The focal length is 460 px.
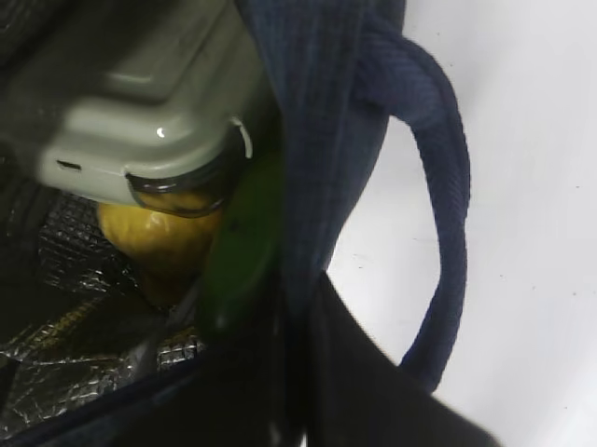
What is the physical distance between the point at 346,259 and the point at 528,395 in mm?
164

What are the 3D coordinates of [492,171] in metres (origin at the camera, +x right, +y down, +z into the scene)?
(0.124, -0.022, 0.296)

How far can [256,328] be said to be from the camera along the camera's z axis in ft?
0.29

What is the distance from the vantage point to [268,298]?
0.10 meters

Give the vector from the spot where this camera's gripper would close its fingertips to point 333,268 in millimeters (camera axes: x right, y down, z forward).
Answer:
(23, 16, 181)

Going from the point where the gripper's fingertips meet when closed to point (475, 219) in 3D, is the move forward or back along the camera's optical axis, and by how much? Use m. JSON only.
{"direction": "forward", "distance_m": 0.180}

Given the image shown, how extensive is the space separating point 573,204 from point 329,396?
0.29 metres

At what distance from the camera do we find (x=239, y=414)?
6.3 centimetres

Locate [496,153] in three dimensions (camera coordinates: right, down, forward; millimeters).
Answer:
(125, -34, 294)

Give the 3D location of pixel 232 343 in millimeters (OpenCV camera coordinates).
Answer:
(-12, 25, 84)

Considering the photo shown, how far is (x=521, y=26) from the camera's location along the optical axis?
0.28 meters

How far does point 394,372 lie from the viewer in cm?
7.5

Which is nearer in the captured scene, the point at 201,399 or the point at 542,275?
the point at 201,399

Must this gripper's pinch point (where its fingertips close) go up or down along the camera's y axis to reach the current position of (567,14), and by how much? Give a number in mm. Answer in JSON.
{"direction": "up", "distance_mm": 143}

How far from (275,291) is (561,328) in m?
0.29

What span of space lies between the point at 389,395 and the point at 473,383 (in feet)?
0.95

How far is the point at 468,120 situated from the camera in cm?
29.0

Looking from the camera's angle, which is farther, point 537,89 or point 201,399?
point 537,89

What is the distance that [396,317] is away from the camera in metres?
0.31

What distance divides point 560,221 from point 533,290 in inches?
1.95

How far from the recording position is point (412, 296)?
1.012 ft

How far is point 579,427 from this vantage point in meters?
0.33

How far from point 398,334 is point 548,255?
11.3cm

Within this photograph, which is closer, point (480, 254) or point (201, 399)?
point (201, 399)

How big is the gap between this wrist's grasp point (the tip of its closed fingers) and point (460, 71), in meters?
0.22
